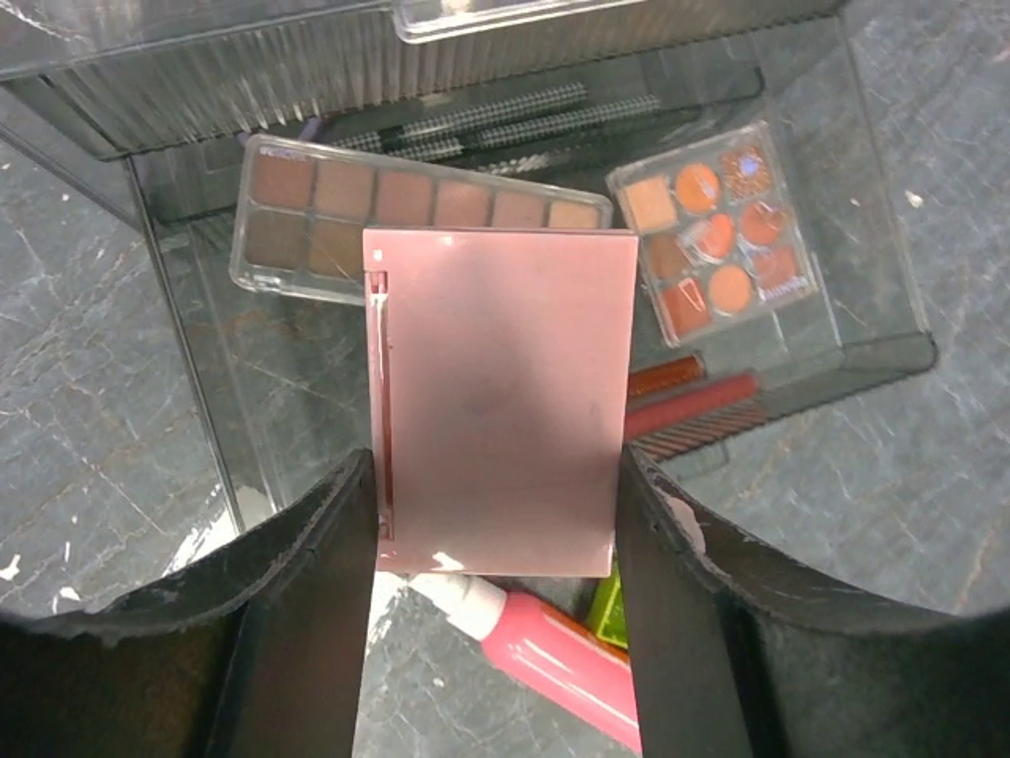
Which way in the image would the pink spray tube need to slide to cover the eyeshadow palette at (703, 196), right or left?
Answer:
Right.
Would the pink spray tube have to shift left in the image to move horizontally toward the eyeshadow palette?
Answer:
No.
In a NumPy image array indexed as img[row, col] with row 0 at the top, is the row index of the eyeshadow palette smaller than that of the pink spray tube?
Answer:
Yes.
